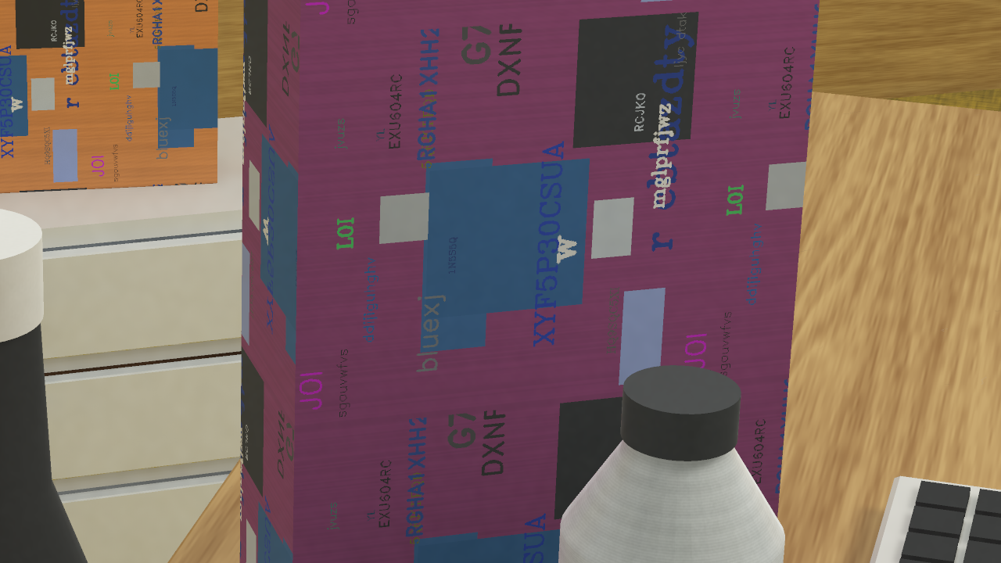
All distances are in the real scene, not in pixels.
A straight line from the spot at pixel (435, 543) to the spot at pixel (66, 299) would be forty-nine inches long.
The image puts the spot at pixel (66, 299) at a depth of eighty-two inches.
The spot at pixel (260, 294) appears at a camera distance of thirty-four inches.
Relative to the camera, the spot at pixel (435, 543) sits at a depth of thirty-five inches.
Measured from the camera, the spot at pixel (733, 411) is thirty-one inches away.
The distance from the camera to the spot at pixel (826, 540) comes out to thirty-nine inches.
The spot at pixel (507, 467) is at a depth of thirty-five inches.
